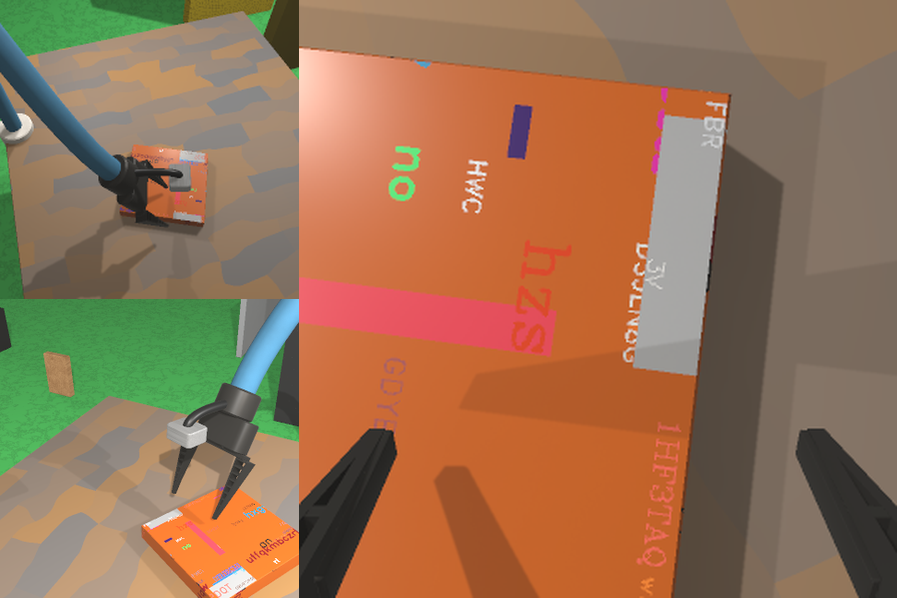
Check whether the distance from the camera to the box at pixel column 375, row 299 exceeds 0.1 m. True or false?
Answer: true
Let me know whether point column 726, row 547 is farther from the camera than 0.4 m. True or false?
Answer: false
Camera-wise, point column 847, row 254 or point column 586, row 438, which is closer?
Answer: Point column 586, row 438 sits closer.
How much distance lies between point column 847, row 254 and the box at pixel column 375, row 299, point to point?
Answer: Straight line: 0.13 m.
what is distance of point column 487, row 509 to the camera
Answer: About 0.14 m from the camera.
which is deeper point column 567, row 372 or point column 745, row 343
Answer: The farther one is point column 745, row 343.
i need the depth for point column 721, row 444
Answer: The depth is 0.16 m.
